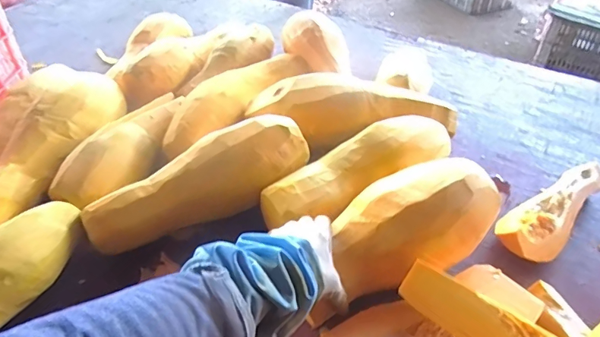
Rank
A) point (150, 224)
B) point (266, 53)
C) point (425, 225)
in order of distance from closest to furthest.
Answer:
point (425, 225) < point (150, 224) < point (266, 53)

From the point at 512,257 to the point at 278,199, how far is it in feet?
1.215

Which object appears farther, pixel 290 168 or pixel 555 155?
pixel 555 155

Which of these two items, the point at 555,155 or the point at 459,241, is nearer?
the point at 459,241

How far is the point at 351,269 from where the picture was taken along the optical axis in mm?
543

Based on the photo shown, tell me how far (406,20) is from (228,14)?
3.986ft

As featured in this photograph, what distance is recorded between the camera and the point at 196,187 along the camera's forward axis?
0.646 meters

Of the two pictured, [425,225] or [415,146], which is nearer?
[425,225]

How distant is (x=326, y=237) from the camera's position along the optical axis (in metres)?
0.515

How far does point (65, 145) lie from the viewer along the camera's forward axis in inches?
29.13

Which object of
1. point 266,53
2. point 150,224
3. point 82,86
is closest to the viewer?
point 150,224

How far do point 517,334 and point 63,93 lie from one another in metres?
0.807

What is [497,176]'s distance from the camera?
78.5cm

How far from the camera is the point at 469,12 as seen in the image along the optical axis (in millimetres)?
2253

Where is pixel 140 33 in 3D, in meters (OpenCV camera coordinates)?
(-0.400, -0.339, 1.059)

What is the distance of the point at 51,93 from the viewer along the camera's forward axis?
0.780 meters

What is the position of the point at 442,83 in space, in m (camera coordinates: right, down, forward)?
(0.347, -0.206, 1.031)

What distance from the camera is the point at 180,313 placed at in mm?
345

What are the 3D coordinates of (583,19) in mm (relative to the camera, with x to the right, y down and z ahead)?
(965, -508, 1438)

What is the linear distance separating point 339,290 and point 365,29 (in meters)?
0.958

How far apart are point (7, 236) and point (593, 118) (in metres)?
1.108

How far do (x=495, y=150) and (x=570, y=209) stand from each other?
203 millimetres

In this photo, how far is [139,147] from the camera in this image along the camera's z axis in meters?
0.752
